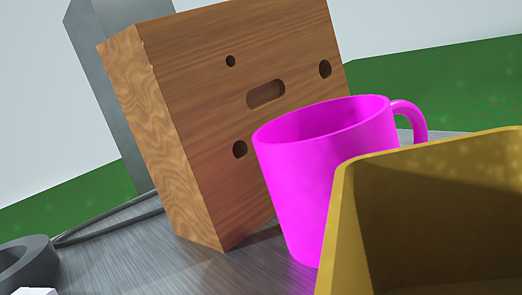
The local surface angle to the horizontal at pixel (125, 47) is 90°.
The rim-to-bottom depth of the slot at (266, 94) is 0.7 centimetres.
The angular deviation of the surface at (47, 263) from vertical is 0°.
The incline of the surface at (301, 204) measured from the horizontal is 90°.
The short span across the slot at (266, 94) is 1.7 centimetres.
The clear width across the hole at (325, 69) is 1.8 centimetres.
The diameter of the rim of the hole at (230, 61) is 0.9 centimetres.
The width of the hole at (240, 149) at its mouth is 1.5 centimetres.
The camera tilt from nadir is 74°.
